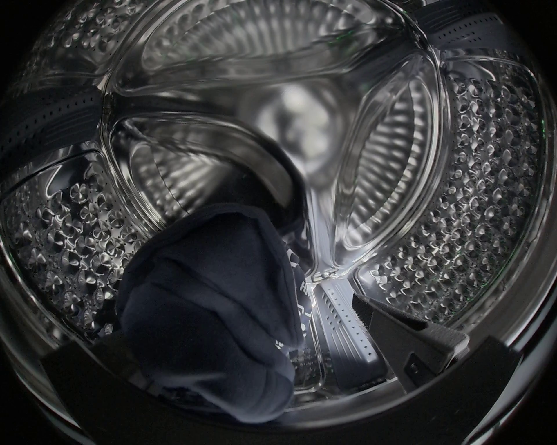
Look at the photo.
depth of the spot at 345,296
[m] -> roughly 0.211 m
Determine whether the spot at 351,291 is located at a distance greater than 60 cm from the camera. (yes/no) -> no
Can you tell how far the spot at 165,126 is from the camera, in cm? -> roughly 12.3 cm
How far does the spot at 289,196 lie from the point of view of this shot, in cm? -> roughly 17.4 cm
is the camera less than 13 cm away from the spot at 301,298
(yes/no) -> no
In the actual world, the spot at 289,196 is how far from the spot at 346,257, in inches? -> roughly 6.3 in
